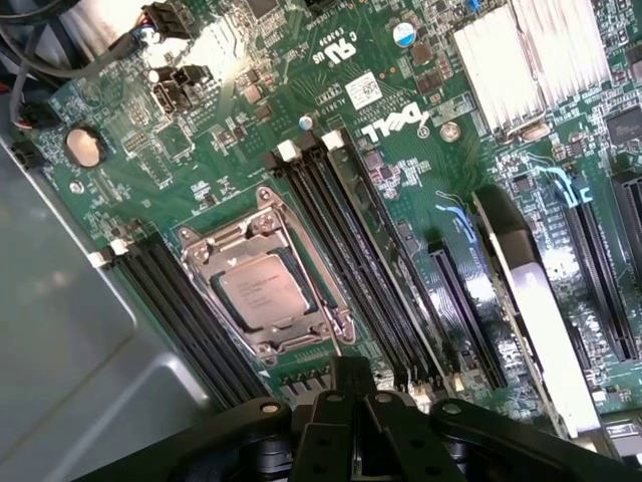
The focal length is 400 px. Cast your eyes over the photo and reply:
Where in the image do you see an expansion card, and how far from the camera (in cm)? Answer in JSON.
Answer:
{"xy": [532, 302], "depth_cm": 12.1}

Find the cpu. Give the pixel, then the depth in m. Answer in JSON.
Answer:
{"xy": [263, 291], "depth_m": 0.220}

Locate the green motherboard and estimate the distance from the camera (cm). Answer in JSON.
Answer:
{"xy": [232, 141], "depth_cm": 19.6}

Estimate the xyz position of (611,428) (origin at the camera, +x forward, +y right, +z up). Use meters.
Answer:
(0.214, 0.159, -0.100)

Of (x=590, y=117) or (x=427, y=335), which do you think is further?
(x=427, y=335)

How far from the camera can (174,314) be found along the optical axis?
248 mm

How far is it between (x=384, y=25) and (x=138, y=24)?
0.329 ft

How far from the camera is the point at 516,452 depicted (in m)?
0.082

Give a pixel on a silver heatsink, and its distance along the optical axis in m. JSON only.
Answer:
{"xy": [532, 60], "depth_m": 0.146}

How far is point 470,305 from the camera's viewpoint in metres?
0.198

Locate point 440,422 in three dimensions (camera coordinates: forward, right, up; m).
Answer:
(0.095, 0.029, -0.043)

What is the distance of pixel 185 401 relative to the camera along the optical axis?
267mm

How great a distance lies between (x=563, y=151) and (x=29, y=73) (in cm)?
26.7

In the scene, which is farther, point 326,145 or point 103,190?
point 103,190

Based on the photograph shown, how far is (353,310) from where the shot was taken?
0.728 feet

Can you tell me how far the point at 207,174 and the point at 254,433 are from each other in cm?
14.7

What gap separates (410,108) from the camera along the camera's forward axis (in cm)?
17.2

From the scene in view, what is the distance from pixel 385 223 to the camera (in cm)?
18.9

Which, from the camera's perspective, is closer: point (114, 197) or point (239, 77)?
point (239, 77)

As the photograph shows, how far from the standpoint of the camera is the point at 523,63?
14.7cm

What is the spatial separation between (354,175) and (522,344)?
9.4 cm

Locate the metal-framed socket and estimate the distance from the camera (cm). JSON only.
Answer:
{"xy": [206, 244], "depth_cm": 21.8}
